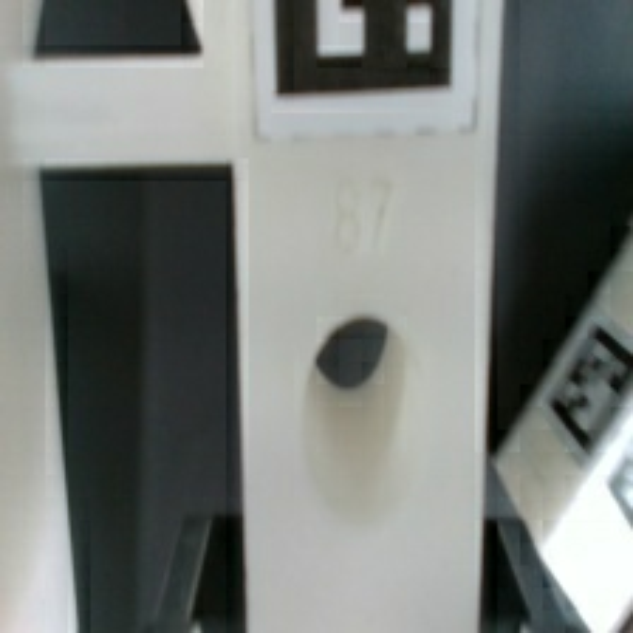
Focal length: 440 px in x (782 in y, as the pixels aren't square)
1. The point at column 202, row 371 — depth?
5.9 inches
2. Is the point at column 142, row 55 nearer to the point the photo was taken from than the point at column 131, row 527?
yes
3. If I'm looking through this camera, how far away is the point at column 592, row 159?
5.6 inches
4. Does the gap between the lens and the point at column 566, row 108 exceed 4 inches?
yes
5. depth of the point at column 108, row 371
5.9 inches
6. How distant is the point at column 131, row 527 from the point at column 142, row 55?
3.5 inches
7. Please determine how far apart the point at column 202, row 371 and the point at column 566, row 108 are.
4.9 inches
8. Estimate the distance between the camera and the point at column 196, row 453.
6.1 inches
